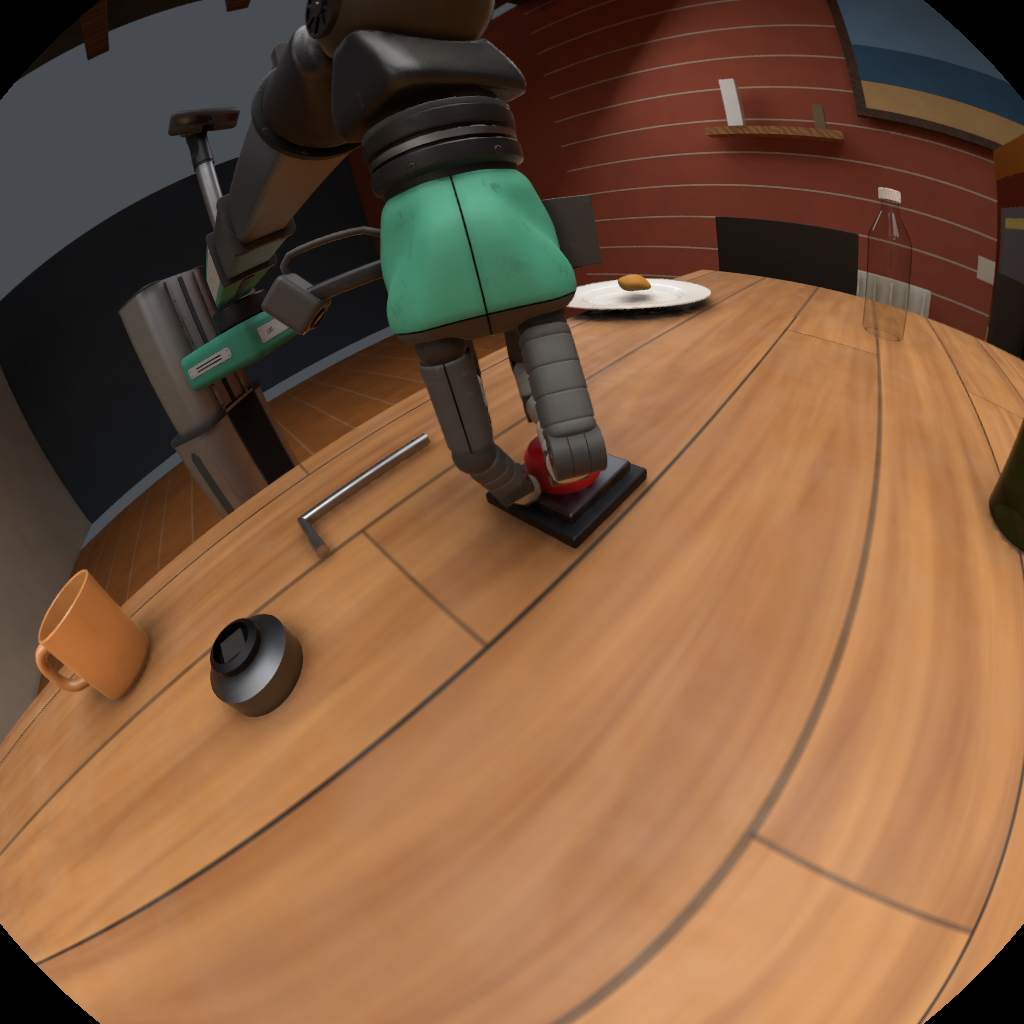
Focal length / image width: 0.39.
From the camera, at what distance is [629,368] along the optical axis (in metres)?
0.355

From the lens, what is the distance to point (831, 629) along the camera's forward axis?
4.97 inches

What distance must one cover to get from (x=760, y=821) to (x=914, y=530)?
184mm

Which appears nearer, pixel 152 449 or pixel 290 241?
pixel 152 449

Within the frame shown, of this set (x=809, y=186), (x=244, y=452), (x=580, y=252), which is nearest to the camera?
(x=580, y=252)

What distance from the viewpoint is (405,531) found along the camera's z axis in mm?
238

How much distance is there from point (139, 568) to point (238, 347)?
239.3 centimetres

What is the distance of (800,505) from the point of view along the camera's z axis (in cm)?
18.1

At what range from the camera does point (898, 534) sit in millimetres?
145

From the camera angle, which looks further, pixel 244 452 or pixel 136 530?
pixel 136 530

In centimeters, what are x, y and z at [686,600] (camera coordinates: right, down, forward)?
(7.7, 3.9, 16.0)

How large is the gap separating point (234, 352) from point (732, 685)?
0.903 m

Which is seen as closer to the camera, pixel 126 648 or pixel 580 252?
pixel 580 252

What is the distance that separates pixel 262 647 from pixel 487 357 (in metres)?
0.407

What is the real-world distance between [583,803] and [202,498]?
3166mm

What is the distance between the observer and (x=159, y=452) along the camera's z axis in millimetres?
3516

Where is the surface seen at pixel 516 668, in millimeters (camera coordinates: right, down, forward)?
(2, 64, 155)

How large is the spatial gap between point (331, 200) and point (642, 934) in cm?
613.5

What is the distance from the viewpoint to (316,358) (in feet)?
15.191

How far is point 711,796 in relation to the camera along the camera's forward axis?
0.318ft

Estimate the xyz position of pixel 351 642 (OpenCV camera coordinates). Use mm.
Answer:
(-81, 66, 181)

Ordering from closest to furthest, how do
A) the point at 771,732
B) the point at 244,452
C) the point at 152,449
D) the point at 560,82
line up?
the point at 771,732, the point at 244,452, the point at 560,82, the point at 152,449

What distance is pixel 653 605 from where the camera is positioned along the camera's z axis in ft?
0.533
